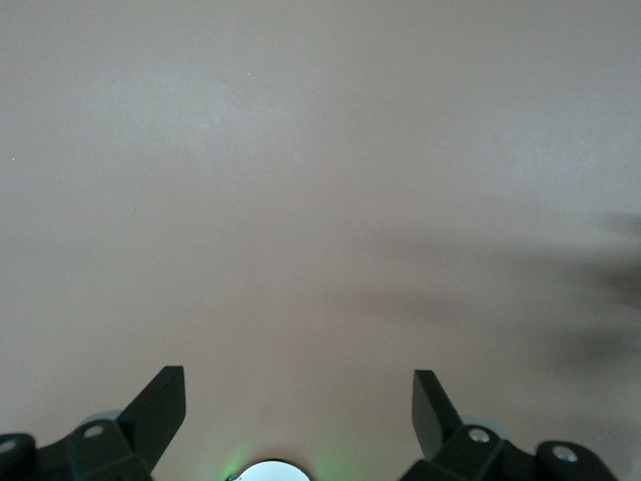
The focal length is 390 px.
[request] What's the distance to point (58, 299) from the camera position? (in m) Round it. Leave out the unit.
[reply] 0.64
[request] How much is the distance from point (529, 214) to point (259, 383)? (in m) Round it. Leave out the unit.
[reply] 0.52
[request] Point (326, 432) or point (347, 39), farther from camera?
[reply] point (326, 432)
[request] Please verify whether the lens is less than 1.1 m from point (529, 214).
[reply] yes
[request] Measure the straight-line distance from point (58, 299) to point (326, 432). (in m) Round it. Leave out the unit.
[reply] 0.50
